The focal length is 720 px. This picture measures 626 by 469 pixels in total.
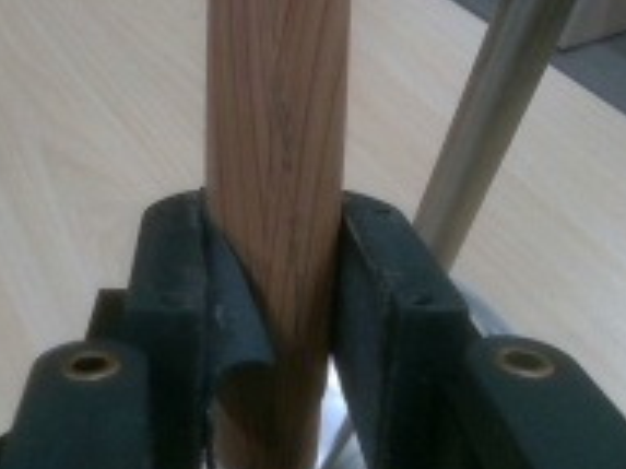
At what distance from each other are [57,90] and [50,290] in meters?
0.157

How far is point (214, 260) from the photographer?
0.092 metres

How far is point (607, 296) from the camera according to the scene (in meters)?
0.382

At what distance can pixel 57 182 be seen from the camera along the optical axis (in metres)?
0.366

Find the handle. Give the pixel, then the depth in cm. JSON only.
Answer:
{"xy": [280, 106], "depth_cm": 8.8}

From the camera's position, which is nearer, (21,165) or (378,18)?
(21,165)

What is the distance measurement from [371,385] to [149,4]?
1.542 feet

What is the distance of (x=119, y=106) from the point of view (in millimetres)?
417

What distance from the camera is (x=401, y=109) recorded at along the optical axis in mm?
459

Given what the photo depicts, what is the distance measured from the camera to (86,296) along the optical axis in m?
0.320

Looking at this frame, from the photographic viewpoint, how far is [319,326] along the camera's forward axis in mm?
98

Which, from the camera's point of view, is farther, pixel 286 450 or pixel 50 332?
pixel 50 332

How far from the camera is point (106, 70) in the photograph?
1.436 feet

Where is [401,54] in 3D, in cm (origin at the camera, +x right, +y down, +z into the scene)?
(5.9, -12.5, 50.2)

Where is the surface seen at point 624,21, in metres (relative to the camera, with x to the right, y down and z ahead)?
(0.703, -0.492, 1.737)

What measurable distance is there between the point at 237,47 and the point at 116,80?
0.372 m

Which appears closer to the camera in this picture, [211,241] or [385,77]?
[211,241]

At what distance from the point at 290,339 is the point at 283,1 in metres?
0.043
